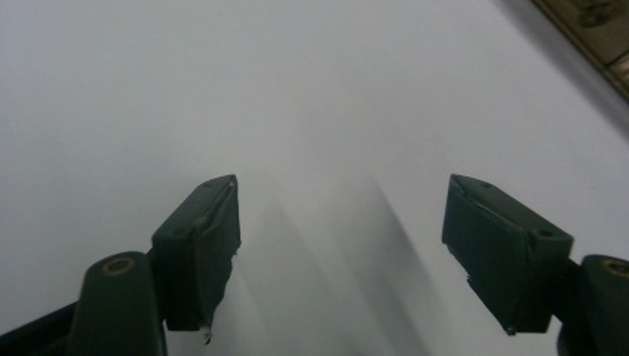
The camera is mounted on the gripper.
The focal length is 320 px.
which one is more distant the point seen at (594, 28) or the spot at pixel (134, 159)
the point seen at (594, 28)
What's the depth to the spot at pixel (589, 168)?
approx. 156 mm
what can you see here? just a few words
white surface, two gripper fingers, part of a brownish thing in the corner
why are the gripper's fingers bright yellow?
they aren't yellow, they're a dark greenish black.
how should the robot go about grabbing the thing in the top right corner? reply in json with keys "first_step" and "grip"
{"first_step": "move toward the top right to get all of it in view", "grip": "close gently, since only part of it shows and its shape isn't clear"}
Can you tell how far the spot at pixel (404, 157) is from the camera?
approx. 142 mm
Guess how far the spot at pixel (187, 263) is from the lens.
approx. 65 mm
